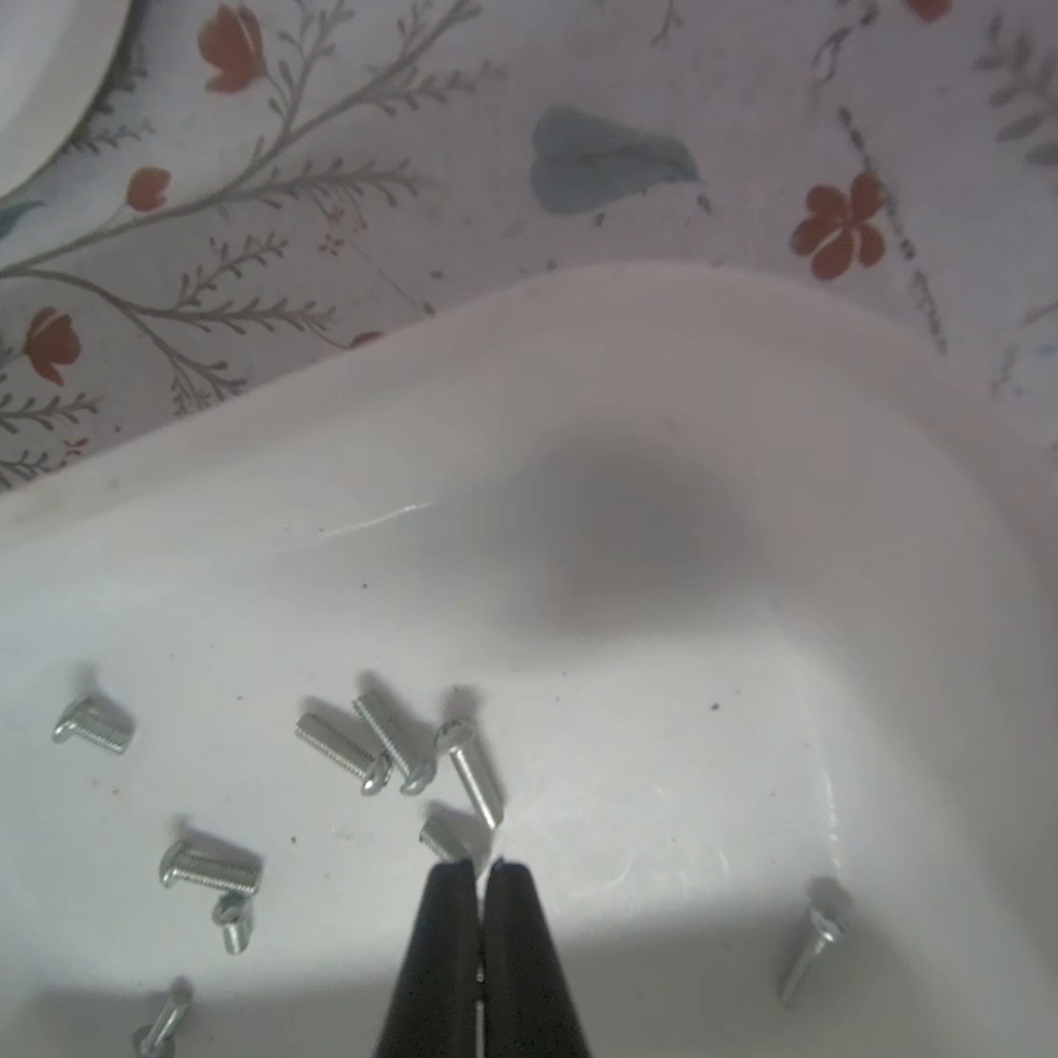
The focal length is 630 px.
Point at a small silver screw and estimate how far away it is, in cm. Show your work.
Location: (86, 719)
Edges: (62, 715), (133, 730)
Apparent span = sqrt((133 - 62)^2 + (730 - 715)^2) = 73 px
Physical span ≈ 1.7 cm
Depth = focal length * physical span / apparent span = 630 * 1.7 / 73 = 14.7 cm
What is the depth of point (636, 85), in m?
0.118
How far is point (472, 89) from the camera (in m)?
0.124
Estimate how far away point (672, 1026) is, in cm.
14.0
